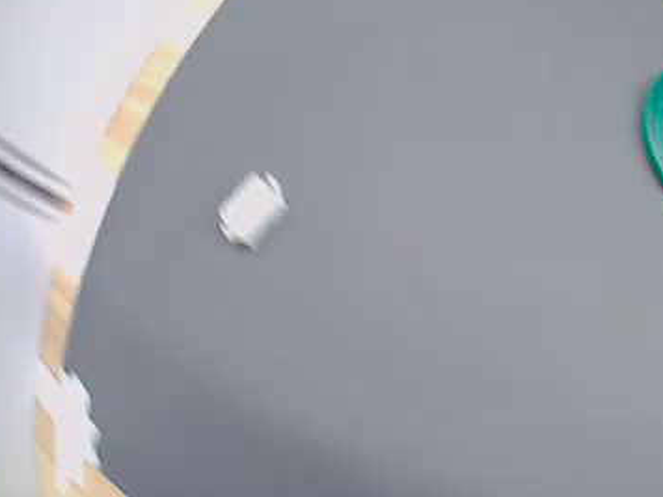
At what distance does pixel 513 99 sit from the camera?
220mm

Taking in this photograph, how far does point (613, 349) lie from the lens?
0.19 metres

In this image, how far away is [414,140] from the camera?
226mm

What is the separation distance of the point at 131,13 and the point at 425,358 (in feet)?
0.80

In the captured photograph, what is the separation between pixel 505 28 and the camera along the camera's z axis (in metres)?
0.23

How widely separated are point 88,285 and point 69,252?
29mm

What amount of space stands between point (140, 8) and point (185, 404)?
218 mm

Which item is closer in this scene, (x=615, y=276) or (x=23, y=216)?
(x=615, y=276)

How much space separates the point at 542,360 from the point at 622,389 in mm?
39

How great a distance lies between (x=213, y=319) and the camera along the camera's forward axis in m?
0.23

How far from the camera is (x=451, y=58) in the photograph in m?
0.23

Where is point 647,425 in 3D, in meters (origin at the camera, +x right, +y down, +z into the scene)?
(0.127, 0.076, 0.175)

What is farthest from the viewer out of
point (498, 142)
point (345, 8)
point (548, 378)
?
point (345, 8)

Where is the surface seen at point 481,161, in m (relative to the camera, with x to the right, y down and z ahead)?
(0.063, -0.037, 0.217)

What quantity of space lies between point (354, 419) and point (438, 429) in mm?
34

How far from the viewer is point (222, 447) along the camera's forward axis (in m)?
0.22

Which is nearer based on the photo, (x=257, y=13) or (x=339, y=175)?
(x=339, y=175)

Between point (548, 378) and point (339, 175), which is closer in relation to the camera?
point (548, 378)

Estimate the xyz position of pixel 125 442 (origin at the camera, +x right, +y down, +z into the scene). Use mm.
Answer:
(-118, 102, 230)

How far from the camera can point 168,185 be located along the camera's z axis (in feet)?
0.82

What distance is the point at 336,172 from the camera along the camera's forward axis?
0.758 ft

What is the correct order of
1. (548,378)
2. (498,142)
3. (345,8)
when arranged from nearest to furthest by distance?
1. (548,378)
2. (498,142)
3. (345,8)

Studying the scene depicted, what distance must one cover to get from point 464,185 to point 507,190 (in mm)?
18
